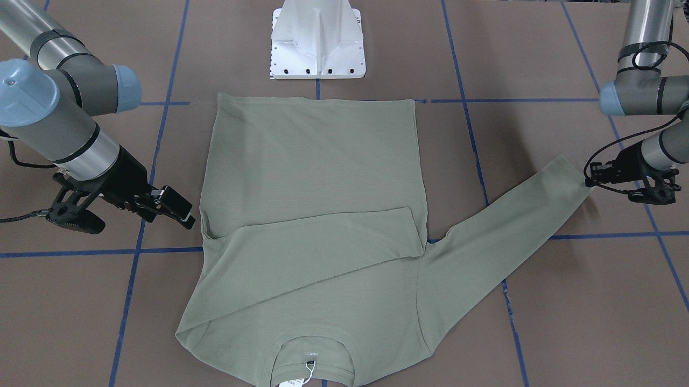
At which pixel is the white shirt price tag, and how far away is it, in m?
(294, 382), 0.714 m
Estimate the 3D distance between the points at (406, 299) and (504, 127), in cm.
54.2
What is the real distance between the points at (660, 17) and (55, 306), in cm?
135.5
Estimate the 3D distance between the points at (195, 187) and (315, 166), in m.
0.288
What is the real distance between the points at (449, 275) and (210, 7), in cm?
102.8
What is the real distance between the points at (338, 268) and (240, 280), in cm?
20.9
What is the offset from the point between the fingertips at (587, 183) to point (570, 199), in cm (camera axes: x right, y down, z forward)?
-5.1, 4.0, -1.6
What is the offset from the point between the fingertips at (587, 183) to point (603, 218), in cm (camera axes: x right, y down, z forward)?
1.7, 8.6, -3.4
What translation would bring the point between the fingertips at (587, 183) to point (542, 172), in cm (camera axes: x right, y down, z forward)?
-10.8, -2.7, 0.8
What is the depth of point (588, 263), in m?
0.847
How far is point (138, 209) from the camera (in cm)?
65.1
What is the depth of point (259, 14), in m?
1.126
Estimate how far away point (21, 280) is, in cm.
77.6
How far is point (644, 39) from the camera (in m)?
0.755
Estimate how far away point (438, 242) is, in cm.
83.3
